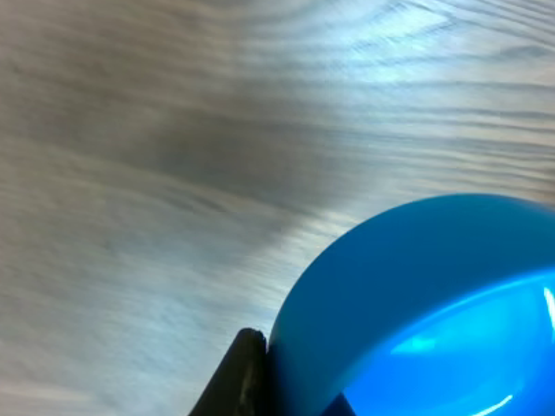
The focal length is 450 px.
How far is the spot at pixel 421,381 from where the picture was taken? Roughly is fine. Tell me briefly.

Measured from the camera, the spot at pixel 421,381 is 11 centimeters away.

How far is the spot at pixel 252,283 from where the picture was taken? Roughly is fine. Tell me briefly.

Measured from the camera, the spot at pixel 252,283 is 28 centimeters away.

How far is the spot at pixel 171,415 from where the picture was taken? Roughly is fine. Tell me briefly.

Measured from the camera, the spot at pixel 171,415 is 31 centimeters away.

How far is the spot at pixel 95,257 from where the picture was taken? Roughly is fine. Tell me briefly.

Measured from the camera, the spot at pixel 95,257 is 27 centimeters away.

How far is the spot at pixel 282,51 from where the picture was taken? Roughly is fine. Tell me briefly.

Measured from the camera, the spot at pixel 282,51 is 23 centimeters away.

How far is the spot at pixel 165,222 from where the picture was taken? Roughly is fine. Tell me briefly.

Measured from the camera, the spot at pixel 165,222 is 26 centimeters away.

